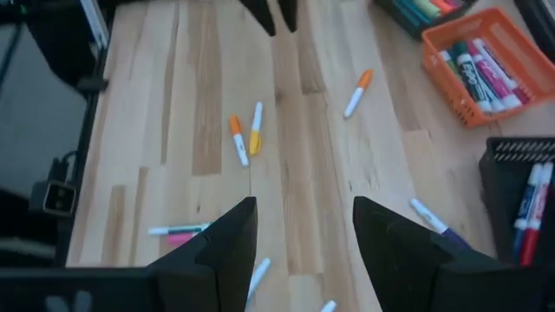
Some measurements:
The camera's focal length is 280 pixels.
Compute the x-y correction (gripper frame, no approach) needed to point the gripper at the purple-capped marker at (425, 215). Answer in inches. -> right: 6.7 / down: 5.3
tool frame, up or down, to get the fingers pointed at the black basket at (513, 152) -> down
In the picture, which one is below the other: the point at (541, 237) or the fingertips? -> the point at (541, 237)
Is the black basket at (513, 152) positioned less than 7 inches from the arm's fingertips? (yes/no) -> no
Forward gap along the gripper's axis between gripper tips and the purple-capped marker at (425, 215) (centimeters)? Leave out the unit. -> 20.4
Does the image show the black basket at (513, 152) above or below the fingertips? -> above
